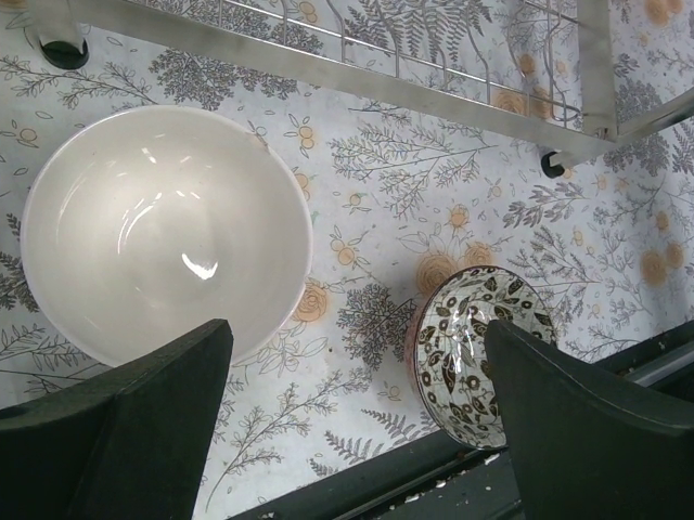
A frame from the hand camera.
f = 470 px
Out of the white bowl @ (165, 224) and the patterned bowl @ (485, 293), which is closer to the end effector?
the white bowl

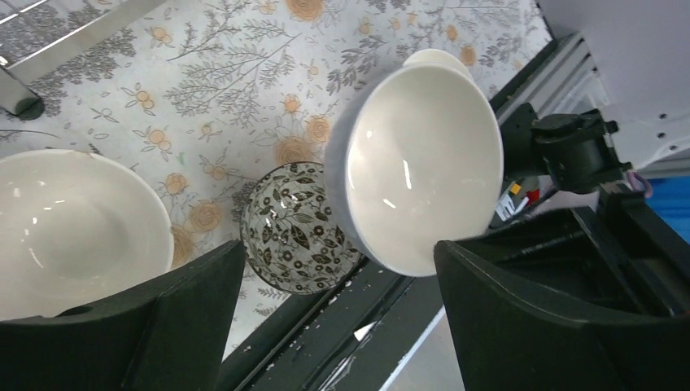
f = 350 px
Out of the white bowl @ (415, 148) and the patterned bowl @ (303, 256), which is closer to the end effector?
the white bowl

